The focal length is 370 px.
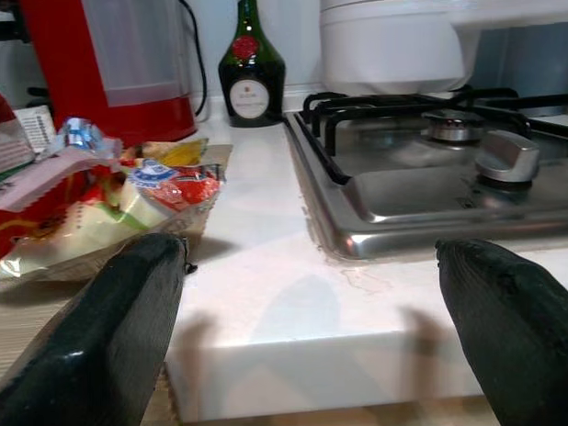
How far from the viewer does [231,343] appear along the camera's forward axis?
126mm

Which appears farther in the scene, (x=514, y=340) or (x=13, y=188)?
(x=13, y=188)

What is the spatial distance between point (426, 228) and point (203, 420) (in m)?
0.121

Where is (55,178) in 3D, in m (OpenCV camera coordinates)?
(-0.084, -0.013, 0.135)

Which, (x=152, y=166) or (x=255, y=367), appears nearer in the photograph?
(x=255, y=367)

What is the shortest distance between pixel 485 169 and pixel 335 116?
0.494 ft

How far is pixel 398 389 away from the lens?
5.27 inches

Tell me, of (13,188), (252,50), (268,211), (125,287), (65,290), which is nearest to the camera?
(125,287)

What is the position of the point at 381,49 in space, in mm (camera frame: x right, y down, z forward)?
(105, -176, 394)

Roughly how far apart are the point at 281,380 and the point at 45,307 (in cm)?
9.7

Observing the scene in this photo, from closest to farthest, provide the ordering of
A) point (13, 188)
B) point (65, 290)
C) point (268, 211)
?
1. point (13, 188)
2. point (65, 290)
3. point (268, 211)

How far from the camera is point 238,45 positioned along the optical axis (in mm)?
510

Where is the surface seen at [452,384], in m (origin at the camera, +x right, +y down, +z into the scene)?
(0.061, 0.062, 0.133)

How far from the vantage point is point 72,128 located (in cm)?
19.6

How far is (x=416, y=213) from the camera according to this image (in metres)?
0.175

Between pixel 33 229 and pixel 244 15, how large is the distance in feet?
1.532

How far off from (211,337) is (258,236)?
7.7 cm

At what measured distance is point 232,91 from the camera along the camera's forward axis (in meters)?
0.524

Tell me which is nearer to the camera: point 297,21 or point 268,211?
point 268,211

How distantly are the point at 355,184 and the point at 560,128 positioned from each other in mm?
254

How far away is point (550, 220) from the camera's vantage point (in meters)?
0.166

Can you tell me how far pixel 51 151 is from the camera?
19.9 cm

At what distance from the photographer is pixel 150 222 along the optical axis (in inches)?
5.64
